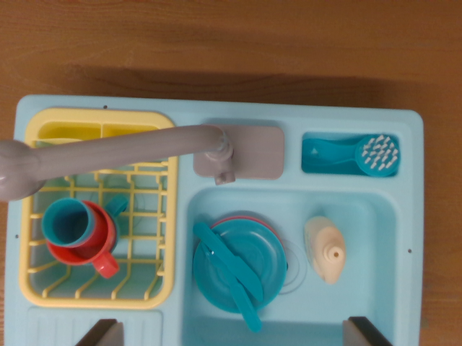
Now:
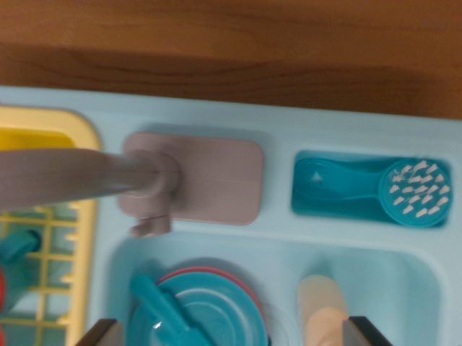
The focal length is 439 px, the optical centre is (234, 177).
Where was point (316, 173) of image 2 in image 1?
[314, 148]
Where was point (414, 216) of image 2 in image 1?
[377, 169]
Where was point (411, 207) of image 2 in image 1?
[375, 164]
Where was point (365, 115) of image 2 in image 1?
[345, 108]
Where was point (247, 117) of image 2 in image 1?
[271, 112]
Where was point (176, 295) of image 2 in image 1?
[223, 236]
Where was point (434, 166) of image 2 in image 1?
[388, 138]
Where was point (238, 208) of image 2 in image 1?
[270, 169]
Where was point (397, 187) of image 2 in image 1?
[366, 152]
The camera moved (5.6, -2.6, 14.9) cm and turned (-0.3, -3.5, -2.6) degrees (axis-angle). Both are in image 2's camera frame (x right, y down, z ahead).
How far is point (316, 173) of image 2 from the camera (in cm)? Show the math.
Same point in image 1: (314, 148)
Lens distortion: small
With the camera's turn undone = (314, 148) rotated by (0.3, 3.5, 2.6) degrees = (343, 150)
Disparity in x = 343 - 316 = 27 px
Pixels from centre = 343 - 234 = 109 px
Depth = (focal length * move right - pixels from centre * move ahead) / disparity = (439 * 5.6 - 109 * 14.9) / 27 = (2458.4 - 1624.1) / 27 = 834.3 / 27 = 30.9 cm
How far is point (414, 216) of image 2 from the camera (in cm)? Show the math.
Same point in image 1: (377, 169)
Lens distortion: small
With the camera's turn undone = (377, 169) rotated by (0.3, 3.5, 2.6) degrees = (408, 174)
Disparity in y = 174 - 216 = -42 px
Pixels from centre = 174 - 177 = -3 px
Depth = (focal length * move down - pixels from centre * move ahead) / disparity = (439 * (-2.6) - (-3) * 14.9) / (-42) = (-1141.4 - (-44.7)) / (-42) = -1096.7 / (-42) = 26.1 cm
